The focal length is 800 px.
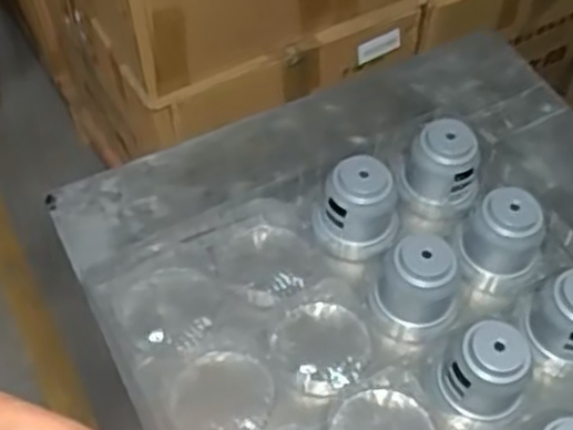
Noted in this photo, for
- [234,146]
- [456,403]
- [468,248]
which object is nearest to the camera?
[456,403]

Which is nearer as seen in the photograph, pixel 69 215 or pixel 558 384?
pixel 558 384

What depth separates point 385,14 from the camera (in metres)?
1.361

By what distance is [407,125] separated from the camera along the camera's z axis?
0.914m

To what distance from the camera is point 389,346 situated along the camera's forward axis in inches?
30.73

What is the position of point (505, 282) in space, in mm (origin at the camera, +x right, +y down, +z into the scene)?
(228, 70, 826)

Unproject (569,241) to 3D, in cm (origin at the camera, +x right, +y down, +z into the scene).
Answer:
(29.9, 2.8, 84.1)

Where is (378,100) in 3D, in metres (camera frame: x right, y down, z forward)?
(0.114, -0.142, 0.991)

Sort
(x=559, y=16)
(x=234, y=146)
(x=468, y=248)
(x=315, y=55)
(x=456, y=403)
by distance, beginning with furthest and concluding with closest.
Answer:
(x=559, y=16), (x=315, y=55), (x=234, y=146), (x=468, y=248), (x=456, y=403)

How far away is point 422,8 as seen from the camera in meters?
1.390

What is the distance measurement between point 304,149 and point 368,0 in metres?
0.462

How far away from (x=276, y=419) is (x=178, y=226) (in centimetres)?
23.4

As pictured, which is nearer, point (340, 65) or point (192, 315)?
point (192, 315)

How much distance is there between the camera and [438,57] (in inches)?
41.01

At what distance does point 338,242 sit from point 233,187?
14.0 centimetres

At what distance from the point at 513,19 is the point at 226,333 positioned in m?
1.026

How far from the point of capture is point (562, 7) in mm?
1615

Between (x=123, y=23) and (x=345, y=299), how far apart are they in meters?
0.584

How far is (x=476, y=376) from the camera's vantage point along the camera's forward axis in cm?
69.7

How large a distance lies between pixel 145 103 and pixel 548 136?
25.00 inches

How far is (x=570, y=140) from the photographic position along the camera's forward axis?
96.2cm

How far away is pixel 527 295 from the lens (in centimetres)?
83.0

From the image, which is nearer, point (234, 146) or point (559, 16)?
point (234, 146)
